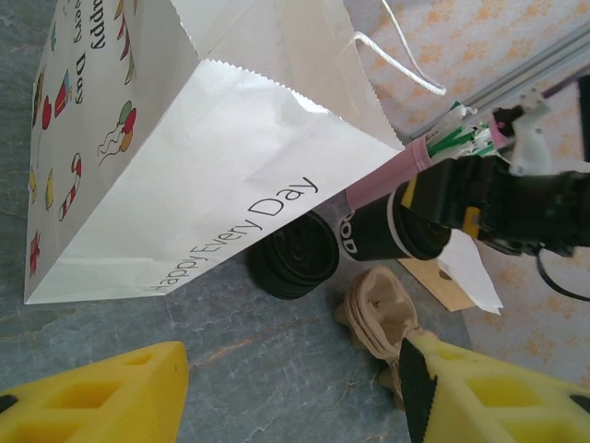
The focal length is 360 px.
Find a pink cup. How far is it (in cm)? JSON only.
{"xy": [412, 161], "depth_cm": 53.3}
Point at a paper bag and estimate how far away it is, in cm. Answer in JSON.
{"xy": [181, 142], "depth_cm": 12.8}
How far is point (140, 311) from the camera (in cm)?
32.6
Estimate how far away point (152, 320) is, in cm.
33.0
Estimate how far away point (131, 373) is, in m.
0.073
